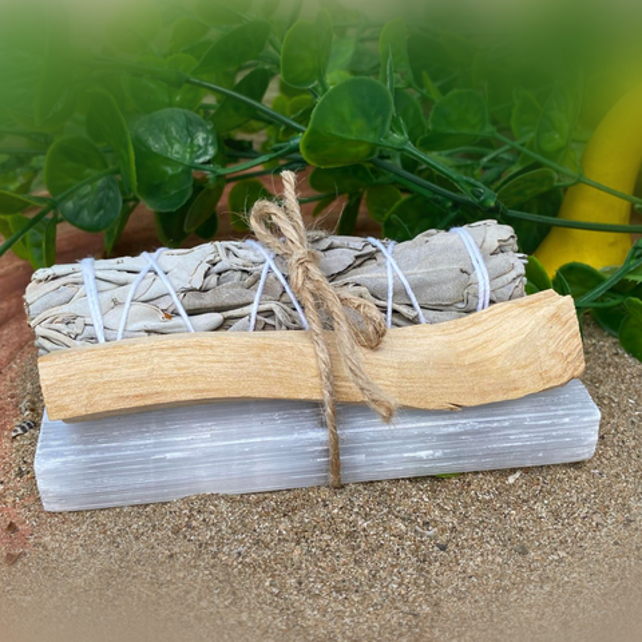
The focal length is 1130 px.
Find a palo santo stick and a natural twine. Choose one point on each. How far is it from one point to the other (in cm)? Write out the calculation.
Palo santo stick: at (292, 367), depth ≈ 21.5 cm
Natural twine: at (325, 300), depth ≈ 21.3 cm
Gap in the image plane ≈ 1.4 cm
Depth gap = 21.5 − 21.3 = 0.2 cm
Distance = √(gap in the image plane² + depth gap²) = √(1.4² + 0.2²) = 1.4 cm
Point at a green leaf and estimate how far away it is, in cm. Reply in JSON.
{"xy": [113, 134], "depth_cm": 25.3}
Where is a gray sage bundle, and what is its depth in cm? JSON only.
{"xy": [237, 285], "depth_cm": 22.4}
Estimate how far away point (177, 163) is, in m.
0.26
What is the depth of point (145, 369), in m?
0.21
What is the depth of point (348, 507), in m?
0.22
